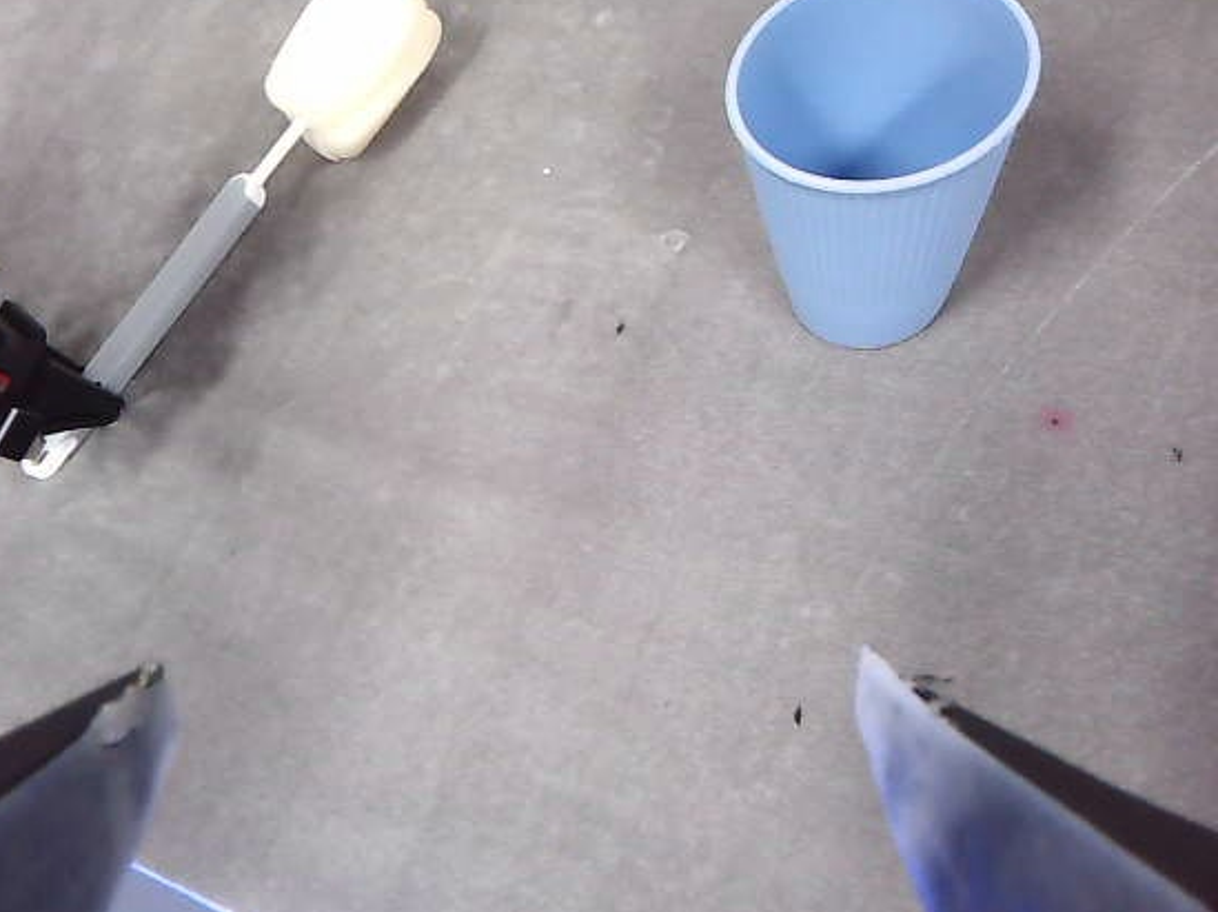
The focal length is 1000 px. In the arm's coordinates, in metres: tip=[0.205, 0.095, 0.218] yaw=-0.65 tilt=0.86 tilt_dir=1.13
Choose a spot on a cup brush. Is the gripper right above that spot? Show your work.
Cup brush: pixel (200, 260)
Where the gripper would land: (678, 873)
Offset right in the picture ~ -0.197 m
Offset up in the picture ~ 0.262 m
Picture right, in the arm's axes = (cos(yaw), sin(yaw)) = (cos(-0.65), sin(-0.65)) = (0.796, -0.605)
Picture up, in the arm's axes = (-sin(yaw), cos(yaw)) = (0.605, 0.796)
Move = offset right * picture right + offset up * picture up = -0.197 * (0.796, -0.605) + 0.262 * (0.605, 0.796) = (0.002, 0.328) m
Target = tip + move = (0.205, 0.095) + (0.002, 0.328) = (0.207, 0.423) m
Length of the move = sqrt(0.002**2 + 0.328**2) = 0.328 m
Lined up (within 0.02 m)? 0.328 >= 0.02, so no
